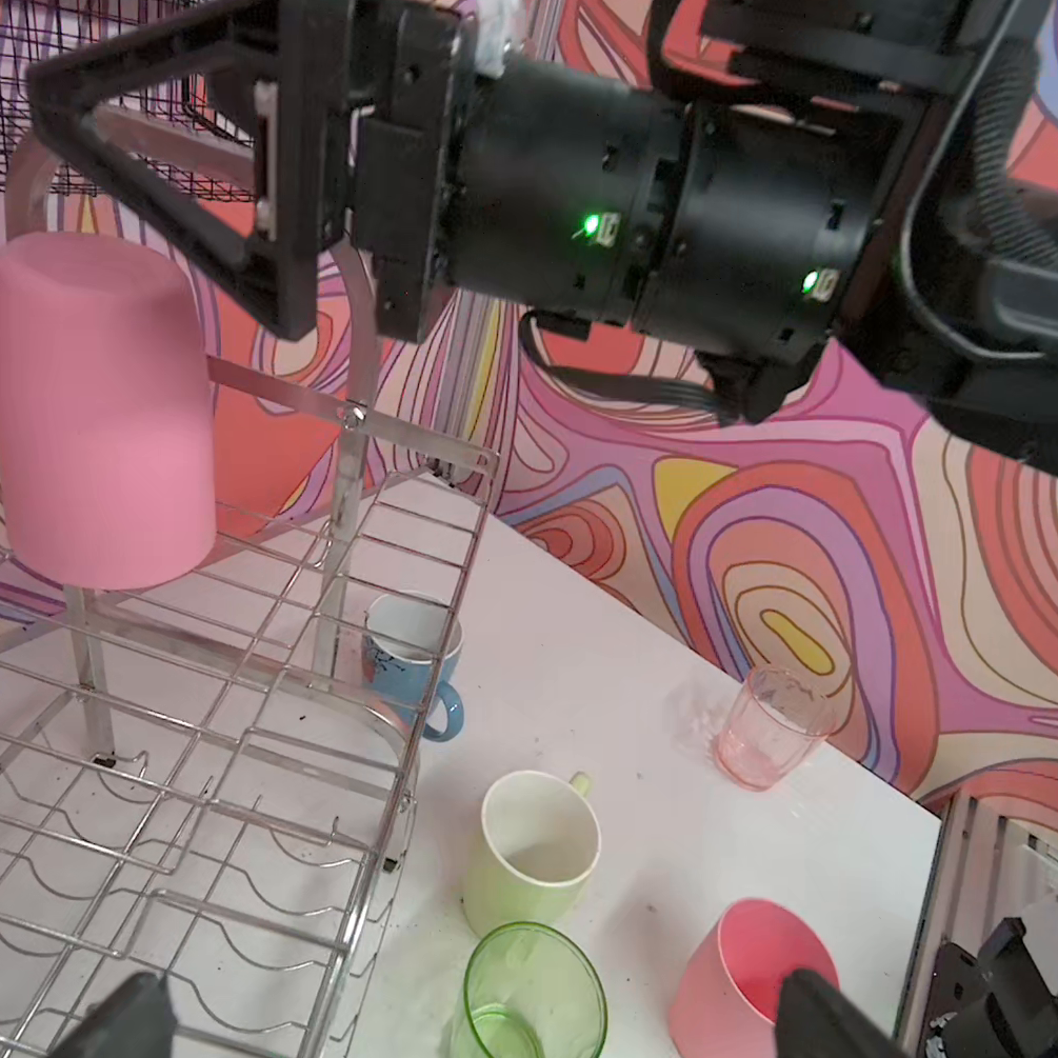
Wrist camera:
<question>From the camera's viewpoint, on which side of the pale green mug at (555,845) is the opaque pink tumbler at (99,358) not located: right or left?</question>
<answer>right</answer>
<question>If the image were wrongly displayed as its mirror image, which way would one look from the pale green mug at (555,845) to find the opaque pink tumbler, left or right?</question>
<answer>right</answer>
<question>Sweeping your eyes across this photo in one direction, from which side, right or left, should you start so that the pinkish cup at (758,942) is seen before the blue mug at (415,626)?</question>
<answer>right</answer>
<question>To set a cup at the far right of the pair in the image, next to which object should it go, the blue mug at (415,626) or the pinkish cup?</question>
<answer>the pinkish cup</answer>
